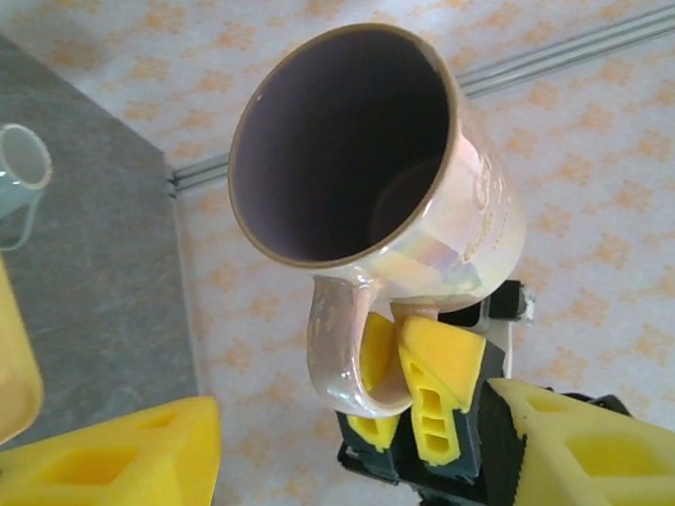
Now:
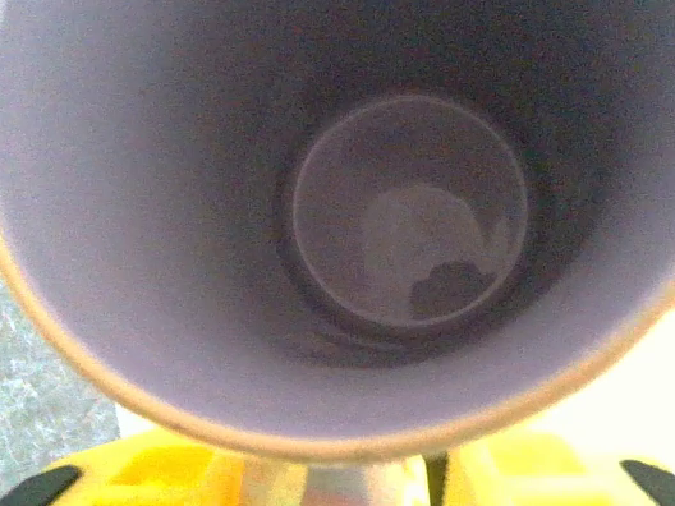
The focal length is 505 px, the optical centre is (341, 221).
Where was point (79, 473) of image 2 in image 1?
on the gripper
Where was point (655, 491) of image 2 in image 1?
on the gripper
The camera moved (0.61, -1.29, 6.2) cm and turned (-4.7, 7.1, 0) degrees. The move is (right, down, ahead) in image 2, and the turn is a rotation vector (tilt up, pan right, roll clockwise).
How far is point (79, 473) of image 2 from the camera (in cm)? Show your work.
Same point in image 1: it moves with the camera, so can't triangulate
Estimated depth ~ 6.4 cm
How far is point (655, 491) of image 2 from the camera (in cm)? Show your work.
Same point in image 1: it moves with the camera, so can't triangulate
Estimated depth ~ 5.7 cm
